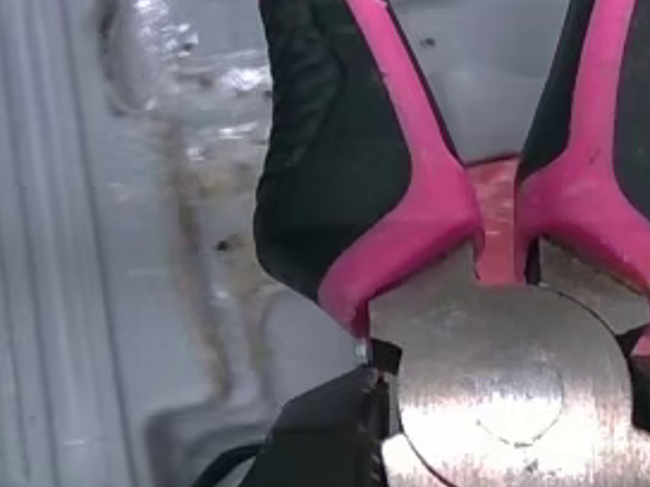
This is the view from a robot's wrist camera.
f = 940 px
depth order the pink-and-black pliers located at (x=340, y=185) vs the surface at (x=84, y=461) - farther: The surface at (x=84, y=461)
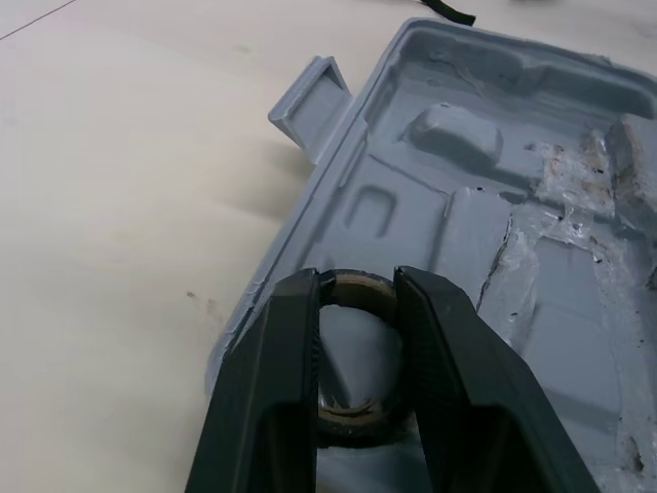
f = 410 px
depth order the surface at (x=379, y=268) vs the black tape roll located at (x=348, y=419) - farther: The surface at (x=379, y=268)
